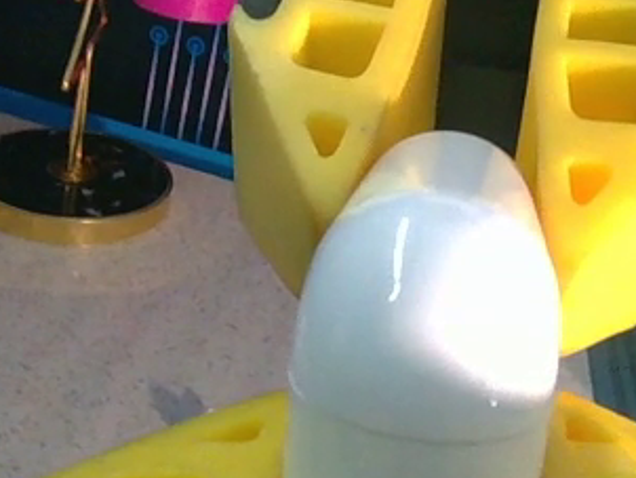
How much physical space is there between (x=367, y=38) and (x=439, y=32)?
22 millimetres

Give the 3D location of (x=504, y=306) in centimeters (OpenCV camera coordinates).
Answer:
(1.4, 0.5, 6.2)

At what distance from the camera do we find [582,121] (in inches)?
3.64

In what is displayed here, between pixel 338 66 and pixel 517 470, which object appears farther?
pixel 338 66

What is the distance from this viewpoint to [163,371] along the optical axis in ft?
1.671

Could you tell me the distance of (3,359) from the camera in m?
0.493

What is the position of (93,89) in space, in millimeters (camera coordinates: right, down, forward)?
(-217, -147, 807)

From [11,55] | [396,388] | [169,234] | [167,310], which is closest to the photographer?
[396,388]

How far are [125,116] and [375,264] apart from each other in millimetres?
782

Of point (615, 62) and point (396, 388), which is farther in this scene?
point (615, 62)

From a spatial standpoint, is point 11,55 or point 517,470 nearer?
point 517,470

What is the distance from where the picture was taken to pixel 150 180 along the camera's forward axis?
667 mm

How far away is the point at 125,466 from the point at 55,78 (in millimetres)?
791

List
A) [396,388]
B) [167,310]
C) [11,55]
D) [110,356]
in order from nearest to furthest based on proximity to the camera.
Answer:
[396,388] → [110,356] → [167,310] → [11,55]

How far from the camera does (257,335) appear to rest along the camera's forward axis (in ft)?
1.829

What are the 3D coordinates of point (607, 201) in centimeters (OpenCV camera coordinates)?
(3.2, -0.4, 8.7)

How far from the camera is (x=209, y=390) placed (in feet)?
1.649

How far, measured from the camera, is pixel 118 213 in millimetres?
614

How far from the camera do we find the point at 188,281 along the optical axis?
596mm

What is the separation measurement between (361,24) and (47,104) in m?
0.764

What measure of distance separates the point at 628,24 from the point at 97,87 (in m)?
0.755

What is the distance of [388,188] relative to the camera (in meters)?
0.070

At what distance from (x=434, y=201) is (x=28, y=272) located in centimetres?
54.0
